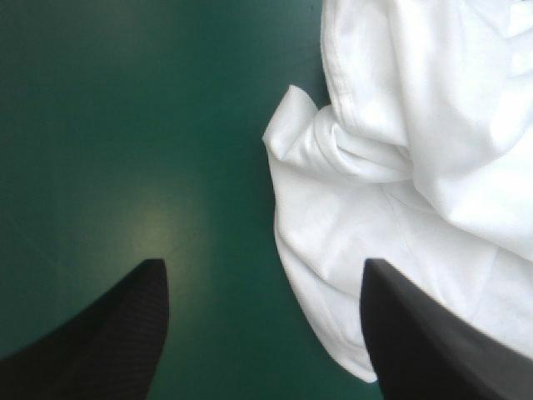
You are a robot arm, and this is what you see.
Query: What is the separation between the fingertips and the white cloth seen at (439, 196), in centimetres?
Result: approx. 14.4 centimeters
